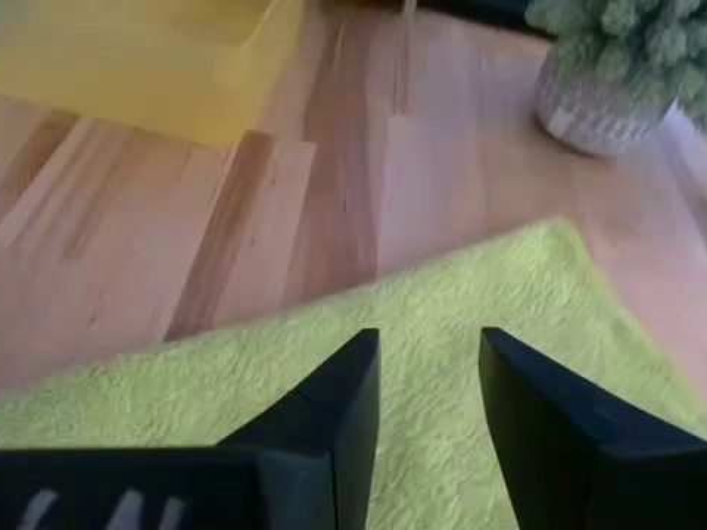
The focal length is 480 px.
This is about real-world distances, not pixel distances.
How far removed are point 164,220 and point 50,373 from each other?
8.5 cm

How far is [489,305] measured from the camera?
0.24m

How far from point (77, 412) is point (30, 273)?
0.231ft

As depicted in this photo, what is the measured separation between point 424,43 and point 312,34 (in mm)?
94

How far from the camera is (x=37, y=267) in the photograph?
0.705ft

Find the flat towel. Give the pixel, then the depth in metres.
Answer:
(429, 374), 0.214 metres

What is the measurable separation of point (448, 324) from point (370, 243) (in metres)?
0.06

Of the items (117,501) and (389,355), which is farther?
(389,355)

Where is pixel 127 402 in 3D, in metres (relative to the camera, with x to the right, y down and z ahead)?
(-0.086, 0.052, 0.187)

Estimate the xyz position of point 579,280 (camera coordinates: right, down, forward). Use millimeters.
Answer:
(129, 9, 264)

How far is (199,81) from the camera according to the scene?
0.817 ft

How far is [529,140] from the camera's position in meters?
0.34

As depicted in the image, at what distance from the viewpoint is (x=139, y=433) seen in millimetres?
181

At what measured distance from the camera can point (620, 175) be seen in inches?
13.04

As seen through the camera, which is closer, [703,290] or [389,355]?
[389,355]

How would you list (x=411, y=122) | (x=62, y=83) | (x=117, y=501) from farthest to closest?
(x=411, y=122), (x=62, y=83), (x=117, y=501)

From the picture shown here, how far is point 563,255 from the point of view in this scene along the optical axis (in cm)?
27.3

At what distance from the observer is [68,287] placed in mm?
212
